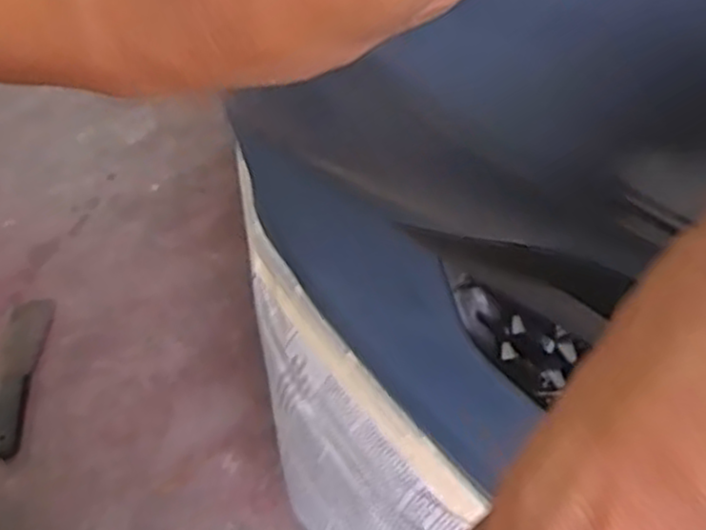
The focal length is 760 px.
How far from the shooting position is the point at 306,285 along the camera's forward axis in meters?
0.635

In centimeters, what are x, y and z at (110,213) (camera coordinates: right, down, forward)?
(-32.4, -6.9, 100.2)

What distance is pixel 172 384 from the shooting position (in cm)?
83.4

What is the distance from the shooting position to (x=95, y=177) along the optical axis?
1.057 m

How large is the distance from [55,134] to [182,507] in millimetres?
650

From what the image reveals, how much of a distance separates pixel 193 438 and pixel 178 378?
0.075m

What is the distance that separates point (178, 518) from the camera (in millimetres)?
748

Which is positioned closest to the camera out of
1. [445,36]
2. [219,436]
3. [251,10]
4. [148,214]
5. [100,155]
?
[251,10]

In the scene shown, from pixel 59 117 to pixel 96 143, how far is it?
0.290 feet

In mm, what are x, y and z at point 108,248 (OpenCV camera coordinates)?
(-316, -22, 970)

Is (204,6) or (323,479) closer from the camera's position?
(204,6)

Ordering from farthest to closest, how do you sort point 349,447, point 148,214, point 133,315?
point 148,214 → point 133,315 → point 349,447

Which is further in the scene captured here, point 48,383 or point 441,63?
point 48,383

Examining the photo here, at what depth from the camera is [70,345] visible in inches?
34.69

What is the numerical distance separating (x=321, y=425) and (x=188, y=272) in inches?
15.65

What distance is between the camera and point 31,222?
3.324ft

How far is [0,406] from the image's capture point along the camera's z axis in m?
0.845

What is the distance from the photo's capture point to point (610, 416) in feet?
0.514

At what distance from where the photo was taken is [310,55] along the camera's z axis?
0.197 meters

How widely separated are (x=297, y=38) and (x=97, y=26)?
53 mm

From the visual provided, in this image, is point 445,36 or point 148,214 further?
point 148,214

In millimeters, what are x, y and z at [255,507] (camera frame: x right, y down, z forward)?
(-94, 233, 730)

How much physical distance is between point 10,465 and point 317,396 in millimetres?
412
